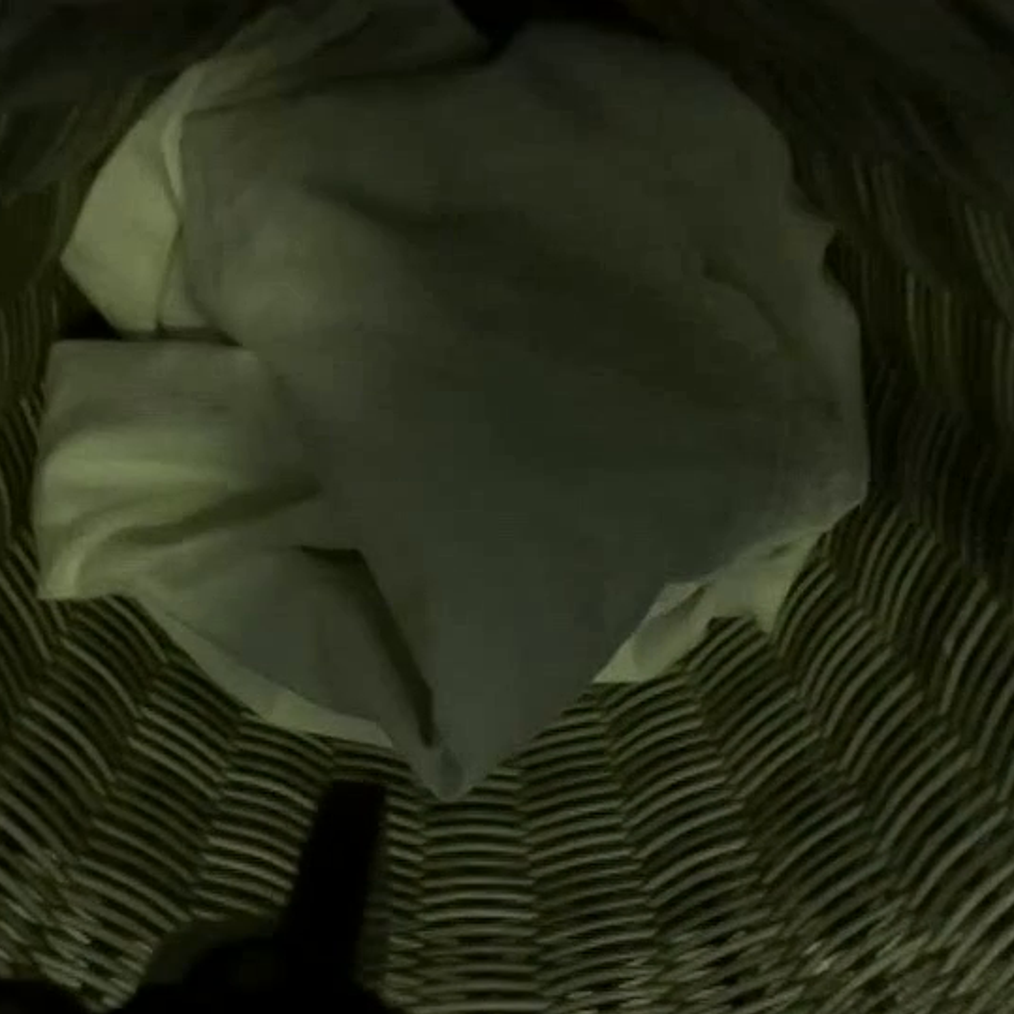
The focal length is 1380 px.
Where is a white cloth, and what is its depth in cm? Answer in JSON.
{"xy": [561, 358], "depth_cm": 29.7}
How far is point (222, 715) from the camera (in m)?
0.361
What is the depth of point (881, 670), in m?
0.324
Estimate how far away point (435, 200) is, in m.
0.289
